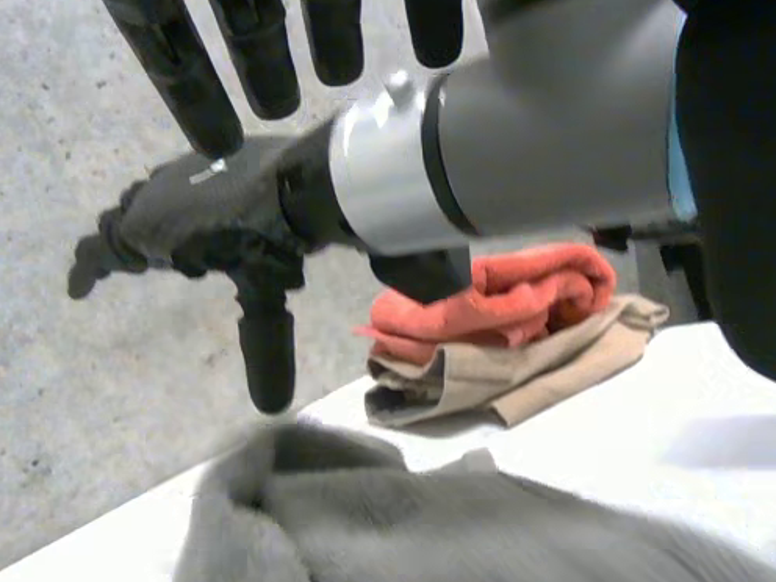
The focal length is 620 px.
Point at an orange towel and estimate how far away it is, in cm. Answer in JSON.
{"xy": [532, 293], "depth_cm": 50.3}
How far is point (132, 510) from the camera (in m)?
0.602
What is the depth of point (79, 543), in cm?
55.8
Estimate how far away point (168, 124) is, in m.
0.741
